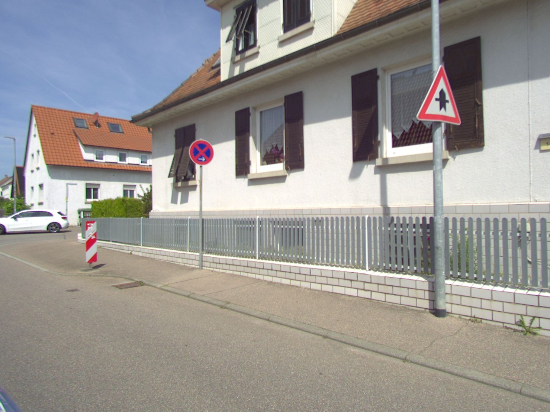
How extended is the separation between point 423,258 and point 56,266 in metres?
9.06

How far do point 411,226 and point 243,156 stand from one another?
17.1ft

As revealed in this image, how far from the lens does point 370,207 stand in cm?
695

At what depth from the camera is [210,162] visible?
29.1 feet

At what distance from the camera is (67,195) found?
2829 centimetres

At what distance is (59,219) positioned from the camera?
2301 centimetres

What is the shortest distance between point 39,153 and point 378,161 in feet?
100.0

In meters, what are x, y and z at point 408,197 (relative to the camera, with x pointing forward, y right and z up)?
(6.44, 2.35, 0.14)

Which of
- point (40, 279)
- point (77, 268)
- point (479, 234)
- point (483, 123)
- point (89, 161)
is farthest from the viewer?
point (89, 161)

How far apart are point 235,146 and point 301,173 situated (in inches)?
94.9

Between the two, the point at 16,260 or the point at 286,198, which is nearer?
the point at 286,198

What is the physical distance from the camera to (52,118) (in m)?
31.1

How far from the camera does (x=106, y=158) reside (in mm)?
30302

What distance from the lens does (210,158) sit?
8.86 metres

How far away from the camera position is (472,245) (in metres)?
5.22

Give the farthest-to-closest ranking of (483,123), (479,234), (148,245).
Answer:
(148,245), (483,123), (479,234)

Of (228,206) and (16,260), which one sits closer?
(228,206)

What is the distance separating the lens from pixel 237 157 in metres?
9.67

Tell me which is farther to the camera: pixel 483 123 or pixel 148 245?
pixel 148 245

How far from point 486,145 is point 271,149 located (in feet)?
16.1

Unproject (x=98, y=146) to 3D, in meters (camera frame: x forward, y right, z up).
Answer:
(30.25, -14.19, 4.71)

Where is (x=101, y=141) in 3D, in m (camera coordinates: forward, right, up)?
(31.33, -14.45, 5.27)

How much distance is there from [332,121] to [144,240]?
6.78 metres
